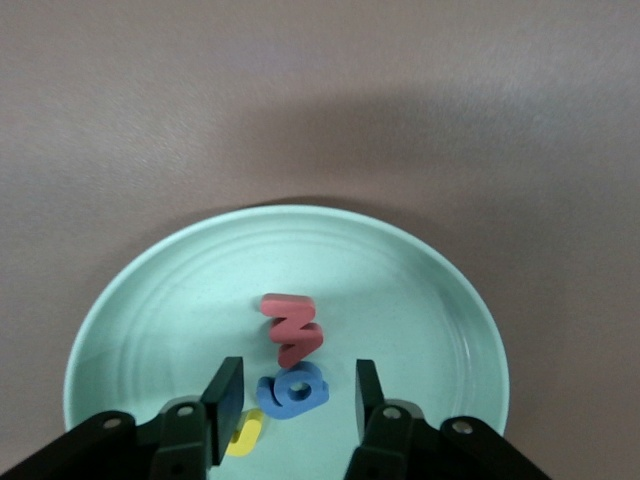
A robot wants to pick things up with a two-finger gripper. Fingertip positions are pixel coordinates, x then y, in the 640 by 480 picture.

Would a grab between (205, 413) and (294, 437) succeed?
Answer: Yes

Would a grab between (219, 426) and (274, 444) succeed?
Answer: Yes

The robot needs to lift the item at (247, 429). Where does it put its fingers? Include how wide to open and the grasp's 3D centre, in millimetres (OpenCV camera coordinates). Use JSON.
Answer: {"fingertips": [[221, 420], [277, 438]], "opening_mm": 31, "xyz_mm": [-38, 96, 200]}

